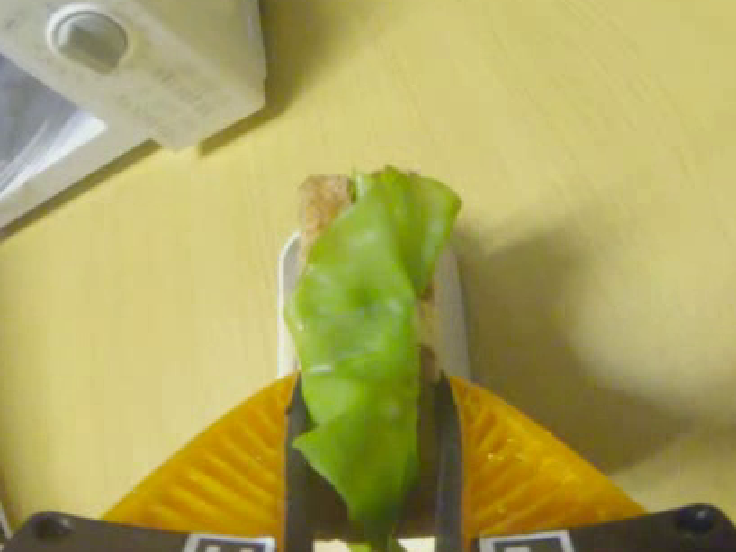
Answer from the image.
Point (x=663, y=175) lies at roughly 229 millimetres from the camera.
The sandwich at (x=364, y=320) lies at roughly 126 millimetres from the camera.
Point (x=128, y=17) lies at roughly 255 millimetres from the camera.
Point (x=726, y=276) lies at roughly 206 millimetres from the camera.
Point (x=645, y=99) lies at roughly 240 millimetres from the camera.
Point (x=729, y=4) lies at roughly 225 millimetres from the camera.
